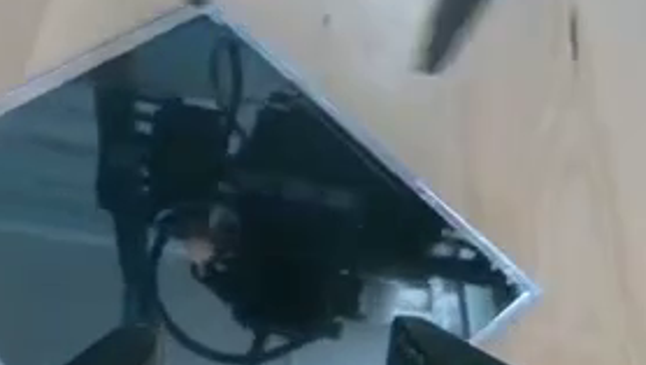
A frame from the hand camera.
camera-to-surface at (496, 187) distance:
237 millimetres.
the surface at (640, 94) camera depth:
273 millimetres.
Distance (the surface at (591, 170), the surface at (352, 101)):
77 millimetres.
